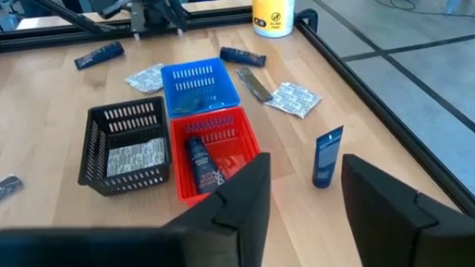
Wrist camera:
Along the approach direction, how far is the upright navy tube at <328, 156> past the fingertips?
(A) 26.3 centimeters (B) 150.5 centimeters (C) 84.1 centimeters (D) 47.0 centimeters
=> (A) 26.3 centimeters
sideways offset the upright navy tube at <328, 156> vs gripper
(A) right: 5.2 centimeters (B) left: 5.2 centimeters
=> (A) right: 5.2 centimeters
